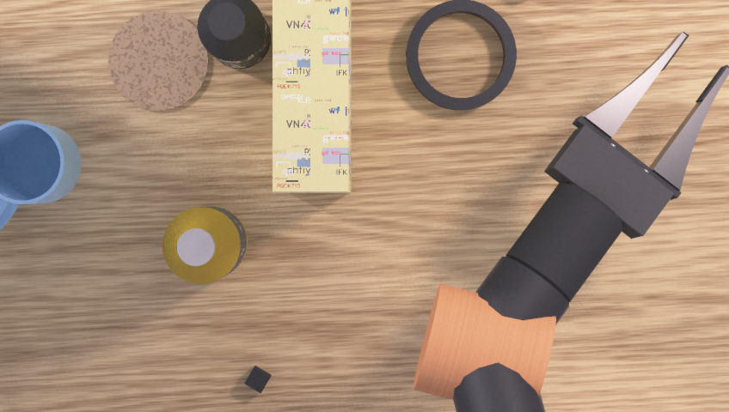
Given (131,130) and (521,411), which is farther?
(131,130)

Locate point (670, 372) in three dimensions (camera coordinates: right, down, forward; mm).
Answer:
(271, 147, 1808)

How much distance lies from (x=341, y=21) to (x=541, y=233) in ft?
0.81

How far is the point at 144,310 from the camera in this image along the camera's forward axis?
71.15 inches

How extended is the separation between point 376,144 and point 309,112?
0.29 metres

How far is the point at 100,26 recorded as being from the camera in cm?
180.6

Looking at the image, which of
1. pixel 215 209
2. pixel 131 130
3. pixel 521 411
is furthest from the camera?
pixel 131 130

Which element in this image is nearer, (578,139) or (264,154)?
(578,139)

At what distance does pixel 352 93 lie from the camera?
1.81 metres

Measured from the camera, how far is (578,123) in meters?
1.65

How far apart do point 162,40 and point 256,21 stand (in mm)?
159

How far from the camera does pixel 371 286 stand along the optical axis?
1.81m

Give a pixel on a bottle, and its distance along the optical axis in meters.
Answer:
(205, 244), 1.636 meters

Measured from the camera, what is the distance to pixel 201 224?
65.49 inches

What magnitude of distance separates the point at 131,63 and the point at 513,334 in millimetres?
444

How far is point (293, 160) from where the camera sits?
1.52 meters

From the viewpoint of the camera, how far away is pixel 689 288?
1807 mm

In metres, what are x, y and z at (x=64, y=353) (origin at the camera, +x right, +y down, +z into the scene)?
(-0.265, 0.130, 1.808)
